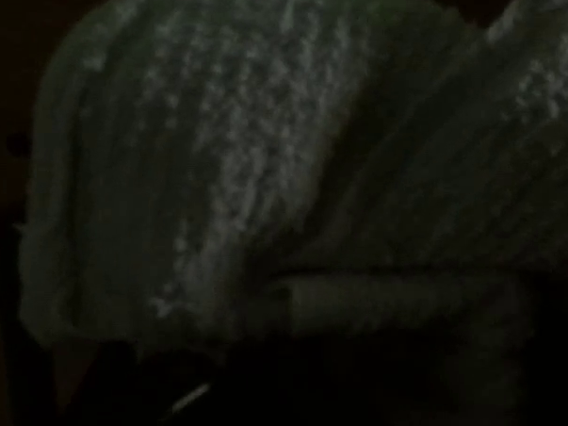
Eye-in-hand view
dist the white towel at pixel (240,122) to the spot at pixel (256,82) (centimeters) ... 0.7
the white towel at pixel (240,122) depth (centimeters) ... 10.6
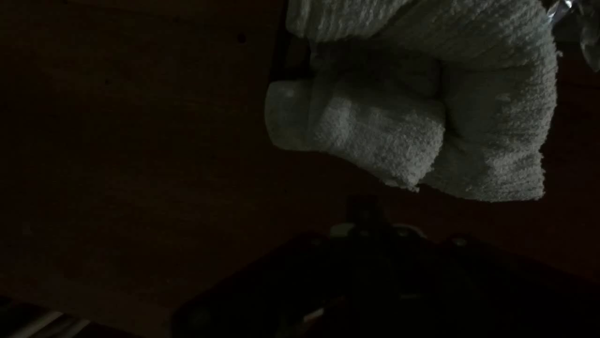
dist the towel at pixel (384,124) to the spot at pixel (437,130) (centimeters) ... 3.1
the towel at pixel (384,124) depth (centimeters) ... 20.3
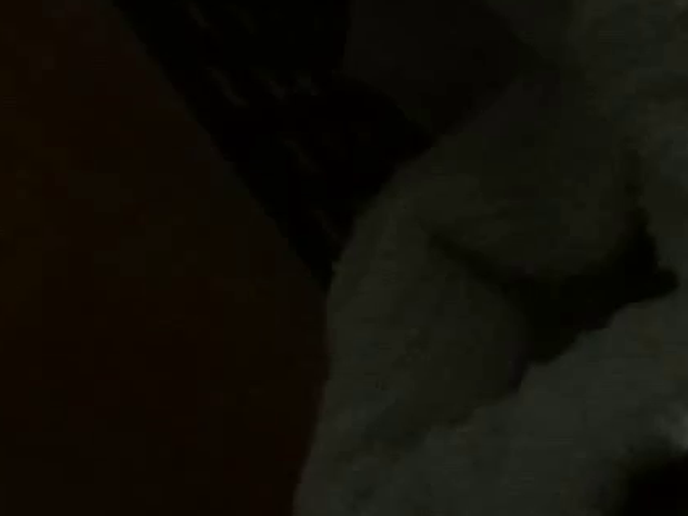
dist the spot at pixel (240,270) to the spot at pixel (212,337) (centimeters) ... 2.3
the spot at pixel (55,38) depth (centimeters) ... 36.9
